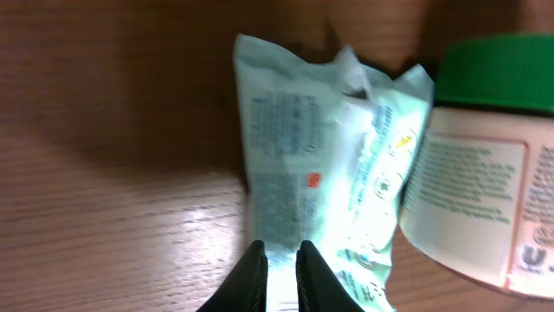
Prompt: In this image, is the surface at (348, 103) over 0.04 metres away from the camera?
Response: Yes

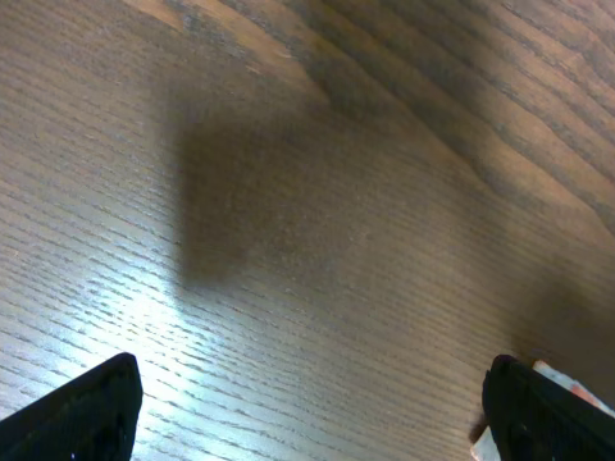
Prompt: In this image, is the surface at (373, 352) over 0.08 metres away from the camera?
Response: Yes

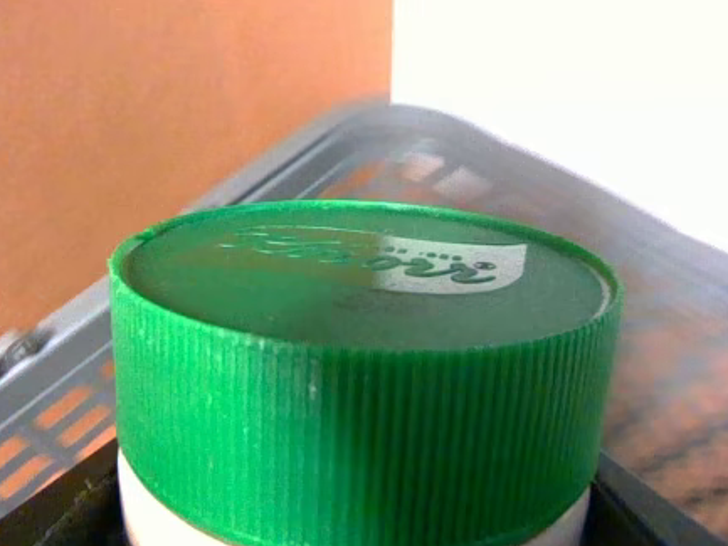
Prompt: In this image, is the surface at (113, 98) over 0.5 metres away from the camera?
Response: No

